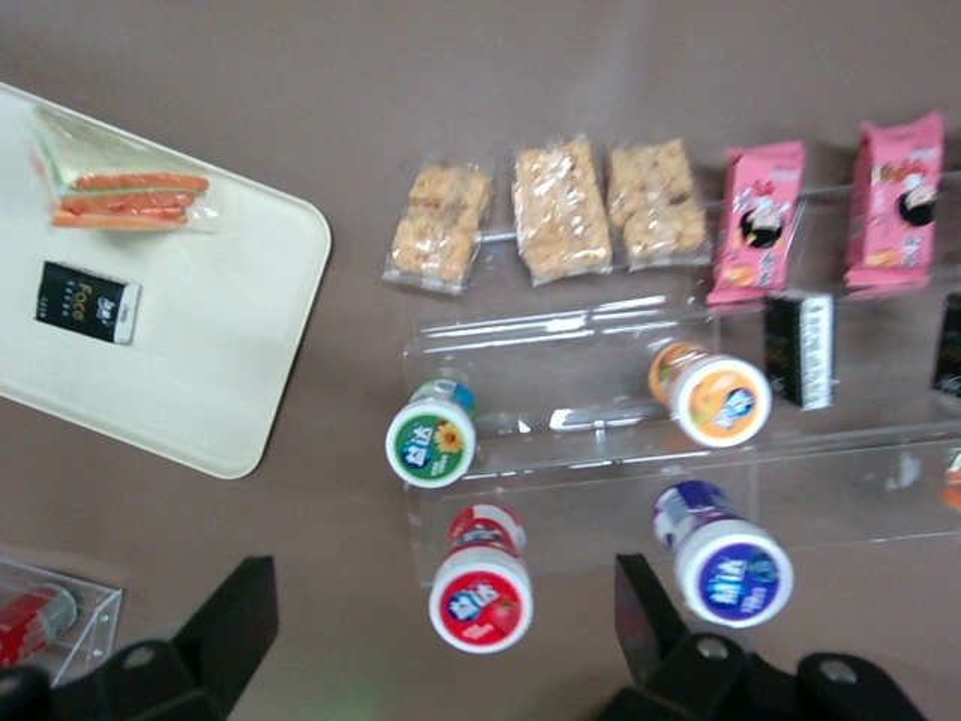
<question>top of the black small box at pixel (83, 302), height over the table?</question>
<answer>3.0 cm.</answer>
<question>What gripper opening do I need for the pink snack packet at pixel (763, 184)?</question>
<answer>5.4 cm.</answer>
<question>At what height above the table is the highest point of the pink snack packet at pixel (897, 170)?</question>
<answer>6.8 cm.</answer>
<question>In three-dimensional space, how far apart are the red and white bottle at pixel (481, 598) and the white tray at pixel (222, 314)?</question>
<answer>36.1 cm.</answer>
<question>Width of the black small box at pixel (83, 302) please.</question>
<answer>5.2 cm.</answer>
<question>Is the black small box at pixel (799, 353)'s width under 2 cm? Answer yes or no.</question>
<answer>No.</answer>
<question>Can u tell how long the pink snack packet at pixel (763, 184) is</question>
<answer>11.5 cm.</answer>
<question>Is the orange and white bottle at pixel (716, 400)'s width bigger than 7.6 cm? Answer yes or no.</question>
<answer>No.</answer>
